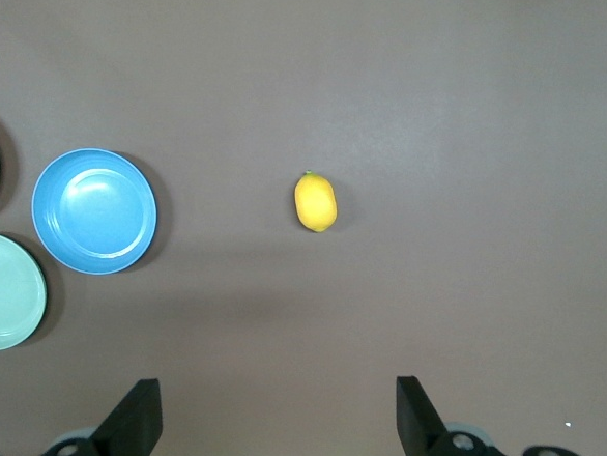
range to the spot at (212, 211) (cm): 64.4
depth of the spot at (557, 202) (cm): 62.3
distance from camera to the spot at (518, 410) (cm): 66.1
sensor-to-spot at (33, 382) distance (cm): 68.4
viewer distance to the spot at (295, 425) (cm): 67.7
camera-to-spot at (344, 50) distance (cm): 61.2
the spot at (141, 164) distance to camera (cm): 63.9
